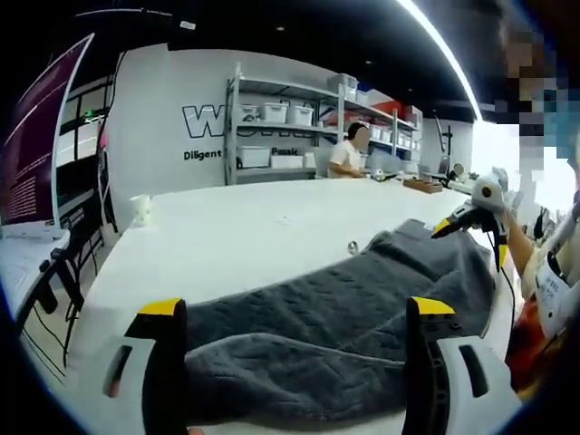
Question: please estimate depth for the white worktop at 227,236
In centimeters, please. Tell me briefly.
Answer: The white worktop at 227,236 sits 42.6 centimeters from the camera.

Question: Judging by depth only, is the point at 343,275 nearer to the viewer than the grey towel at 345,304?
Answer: no

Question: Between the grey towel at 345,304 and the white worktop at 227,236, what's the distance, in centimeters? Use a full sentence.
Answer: The straight-line distance between the grey towel at 345,304 and the white worktop at 227,236 is 30.6 centimeters.

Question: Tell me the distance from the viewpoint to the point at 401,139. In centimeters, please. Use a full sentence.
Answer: From the lens, the point at 401,139 is about 343.7 centimeters away.

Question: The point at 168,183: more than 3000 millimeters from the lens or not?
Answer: no

